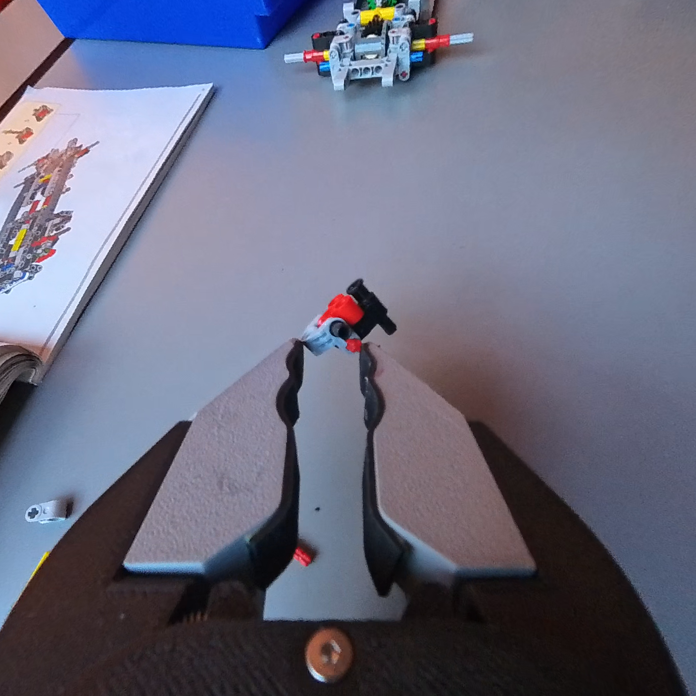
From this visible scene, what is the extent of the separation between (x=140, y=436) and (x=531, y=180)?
25.0 cm

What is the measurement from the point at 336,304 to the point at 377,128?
0.19m

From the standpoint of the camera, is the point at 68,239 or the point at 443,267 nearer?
the point at 443,267

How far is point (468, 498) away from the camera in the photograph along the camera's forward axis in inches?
2.91

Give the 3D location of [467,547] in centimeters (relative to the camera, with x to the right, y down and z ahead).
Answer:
(2.0, 3.4, 6.5)

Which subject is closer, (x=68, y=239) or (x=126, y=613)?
(x=126, y=613)

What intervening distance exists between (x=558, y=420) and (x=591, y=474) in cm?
2.3

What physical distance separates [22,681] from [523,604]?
0.229ft

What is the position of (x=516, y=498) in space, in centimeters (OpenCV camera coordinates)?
(3.2, 2.9, 7.4)

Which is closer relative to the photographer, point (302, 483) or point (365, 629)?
point (365, 629)

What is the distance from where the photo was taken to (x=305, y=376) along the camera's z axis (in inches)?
7.43

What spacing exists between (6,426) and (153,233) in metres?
0.14

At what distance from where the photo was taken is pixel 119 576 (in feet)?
0.19

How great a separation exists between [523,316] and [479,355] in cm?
3.0

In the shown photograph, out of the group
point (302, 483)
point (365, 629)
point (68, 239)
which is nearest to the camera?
point (365, 629)

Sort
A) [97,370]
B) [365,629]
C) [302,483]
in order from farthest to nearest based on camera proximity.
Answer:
[97,370]
[302,483]
[365,629]

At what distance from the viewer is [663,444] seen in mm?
151

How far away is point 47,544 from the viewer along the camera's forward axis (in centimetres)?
16.3

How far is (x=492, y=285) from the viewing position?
200mm

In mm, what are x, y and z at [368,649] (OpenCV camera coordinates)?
(3, 39, 47)

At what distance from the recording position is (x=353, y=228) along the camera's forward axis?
0.23 metres

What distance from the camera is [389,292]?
0.681ft

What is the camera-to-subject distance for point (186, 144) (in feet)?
1.00
